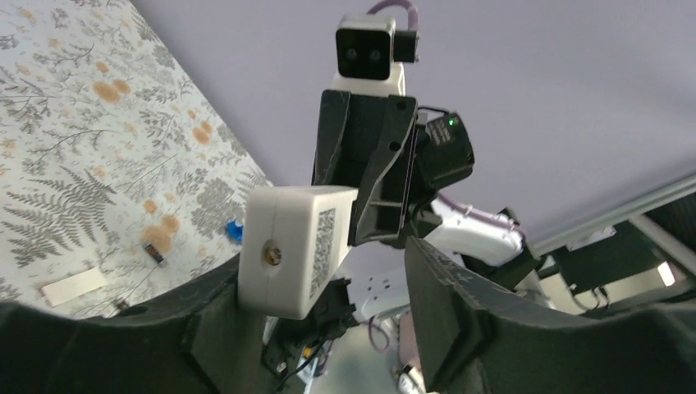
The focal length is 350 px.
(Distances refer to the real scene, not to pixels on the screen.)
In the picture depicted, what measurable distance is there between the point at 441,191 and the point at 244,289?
781mm

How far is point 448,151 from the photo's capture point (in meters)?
0.327

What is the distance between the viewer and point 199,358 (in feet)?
0.220

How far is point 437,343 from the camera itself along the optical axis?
0.332 feet

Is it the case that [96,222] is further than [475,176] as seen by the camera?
No

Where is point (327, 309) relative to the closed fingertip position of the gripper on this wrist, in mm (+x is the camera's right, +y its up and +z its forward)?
(-34, -164, 441)

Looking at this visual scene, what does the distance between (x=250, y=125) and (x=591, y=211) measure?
2.690 feet

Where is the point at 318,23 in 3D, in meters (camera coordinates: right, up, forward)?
(-0.064, 0.370, 0.732)

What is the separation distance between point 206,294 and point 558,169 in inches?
33.84

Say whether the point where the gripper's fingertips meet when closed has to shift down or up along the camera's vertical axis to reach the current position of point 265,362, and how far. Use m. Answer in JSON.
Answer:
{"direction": "down", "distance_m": 0.239}

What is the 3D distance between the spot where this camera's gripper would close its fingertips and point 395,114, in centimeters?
12.8

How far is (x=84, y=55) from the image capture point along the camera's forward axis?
1.855ft

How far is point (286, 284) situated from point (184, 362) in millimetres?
35

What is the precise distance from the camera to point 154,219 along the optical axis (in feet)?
1.733

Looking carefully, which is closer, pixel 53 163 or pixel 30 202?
pixel 30 202

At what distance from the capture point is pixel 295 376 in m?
0.609

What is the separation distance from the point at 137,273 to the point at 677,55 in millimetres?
993

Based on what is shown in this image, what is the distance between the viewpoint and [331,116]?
0.249m

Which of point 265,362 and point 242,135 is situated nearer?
point 265,362

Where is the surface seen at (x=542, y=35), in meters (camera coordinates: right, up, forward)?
(0.375, 0.321, 0.680)

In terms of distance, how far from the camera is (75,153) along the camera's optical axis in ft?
1.552

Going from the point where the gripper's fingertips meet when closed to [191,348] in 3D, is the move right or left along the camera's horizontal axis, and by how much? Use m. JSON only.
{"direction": "left", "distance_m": 0.027}

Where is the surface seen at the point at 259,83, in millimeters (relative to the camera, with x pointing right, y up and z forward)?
(-204, 267, 799)

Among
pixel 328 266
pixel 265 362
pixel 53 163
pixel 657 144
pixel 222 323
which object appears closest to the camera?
pixel 222 323

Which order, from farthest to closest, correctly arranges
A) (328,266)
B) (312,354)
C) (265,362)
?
(312,354) > (265,362) > (328,266)

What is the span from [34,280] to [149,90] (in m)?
0.416

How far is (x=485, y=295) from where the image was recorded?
8.8cm
